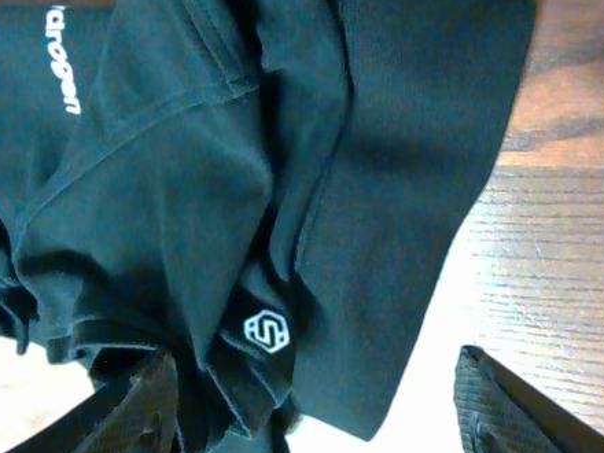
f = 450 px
Operator: Judging by the image, which way, down or up, should the garment seen at (186, 166) go to reach the small white logo seen at (268, 334)?
Robot: down
Operator: In the robot's view, is the small white logo seen at (268, 334) wider than 0.032 m?
Robot: no
Operator: Centring the garment seen at (186, 166) horizontally in the frame: does it need to travel right or left?
Robot: right
